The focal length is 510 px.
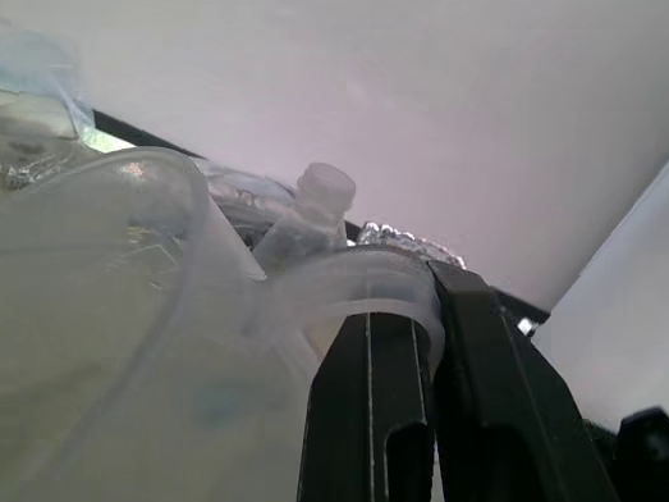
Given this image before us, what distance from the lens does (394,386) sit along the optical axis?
0.064m

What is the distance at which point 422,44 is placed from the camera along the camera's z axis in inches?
25.67

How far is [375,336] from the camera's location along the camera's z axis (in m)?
0.071

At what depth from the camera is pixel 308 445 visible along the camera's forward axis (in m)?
0.061

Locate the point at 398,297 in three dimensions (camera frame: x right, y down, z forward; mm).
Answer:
(10, 7, 77)

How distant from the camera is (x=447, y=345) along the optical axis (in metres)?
0.072

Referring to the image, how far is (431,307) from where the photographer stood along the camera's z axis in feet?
0.250

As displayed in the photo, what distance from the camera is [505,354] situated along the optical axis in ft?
0.221

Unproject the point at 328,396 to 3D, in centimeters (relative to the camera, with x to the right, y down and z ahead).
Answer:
(-0.1, 1.9, 6.5)

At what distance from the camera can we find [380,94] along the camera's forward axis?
2.252 ft

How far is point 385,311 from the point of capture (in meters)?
0.075

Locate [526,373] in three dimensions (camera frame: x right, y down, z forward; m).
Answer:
(0.025, 0.016, 0.065)

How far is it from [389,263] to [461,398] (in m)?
0.026
